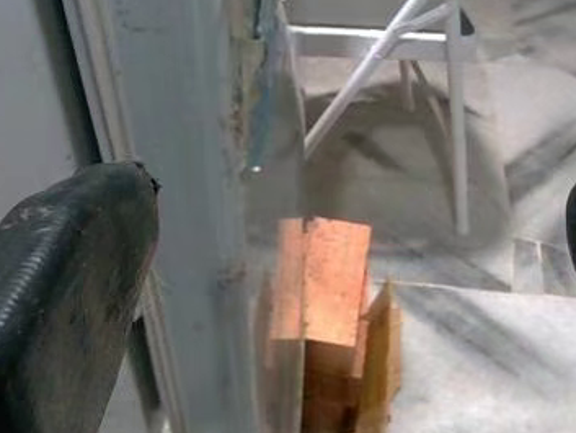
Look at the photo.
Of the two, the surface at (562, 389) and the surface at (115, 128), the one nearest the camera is the surface at (115, 128).
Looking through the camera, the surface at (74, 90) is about 18.0 cm away.
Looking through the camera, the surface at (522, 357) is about 98.9 cm away.
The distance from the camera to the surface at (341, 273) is 84.9 cm.
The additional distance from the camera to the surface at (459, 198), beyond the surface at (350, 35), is 19.9 cm.
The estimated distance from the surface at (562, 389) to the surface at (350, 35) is 58.7 cm.
